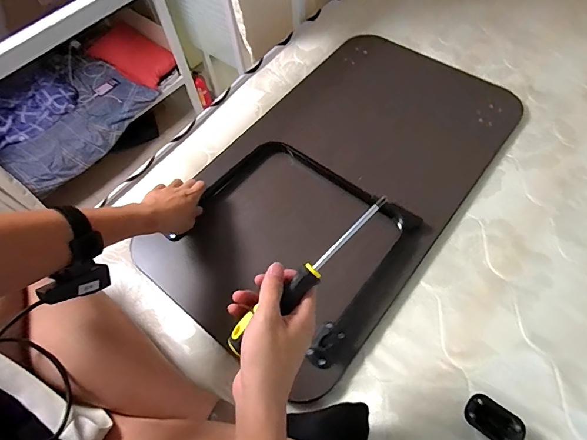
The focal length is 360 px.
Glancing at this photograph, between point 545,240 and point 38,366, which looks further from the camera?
point 545,240

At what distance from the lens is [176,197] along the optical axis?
527 mm

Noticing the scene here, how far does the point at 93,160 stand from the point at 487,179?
88.85 inches

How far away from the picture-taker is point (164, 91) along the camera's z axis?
238.0cm

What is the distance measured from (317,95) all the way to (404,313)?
1.477ft

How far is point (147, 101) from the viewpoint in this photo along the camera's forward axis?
7.626ft

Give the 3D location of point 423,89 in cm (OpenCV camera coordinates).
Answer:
(25.4, -25.6, 71.3)

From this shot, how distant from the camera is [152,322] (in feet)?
1.771

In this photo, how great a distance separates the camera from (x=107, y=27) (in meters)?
2.263

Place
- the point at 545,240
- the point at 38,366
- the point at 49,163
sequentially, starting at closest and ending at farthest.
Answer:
1. the point at 38,366
2. the point at 545,240
3. the point at 49,163

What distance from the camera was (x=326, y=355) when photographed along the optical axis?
0.485 m

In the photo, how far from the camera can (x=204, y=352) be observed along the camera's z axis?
0.510 metres

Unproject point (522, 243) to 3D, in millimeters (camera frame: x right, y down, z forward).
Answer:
(350, 36, 557)

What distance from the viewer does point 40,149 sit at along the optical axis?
2062 mm

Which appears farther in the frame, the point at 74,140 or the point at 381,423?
the point at 74,140

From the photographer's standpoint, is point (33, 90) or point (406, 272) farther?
point (33, 90)

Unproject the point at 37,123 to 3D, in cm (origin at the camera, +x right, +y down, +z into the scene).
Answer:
(-153.6, -58.1, 219.0)

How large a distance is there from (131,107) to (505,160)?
2.242m

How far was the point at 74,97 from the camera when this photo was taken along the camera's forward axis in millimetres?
2274

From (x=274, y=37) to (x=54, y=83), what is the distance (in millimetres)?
2054

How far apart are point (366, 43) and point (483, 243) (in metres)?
0.505

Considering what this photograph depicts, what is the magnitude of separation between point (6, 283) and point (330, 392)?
381 millimetres

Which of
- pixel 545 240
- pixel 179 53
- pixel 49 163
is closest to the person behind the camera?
pixel 545 240
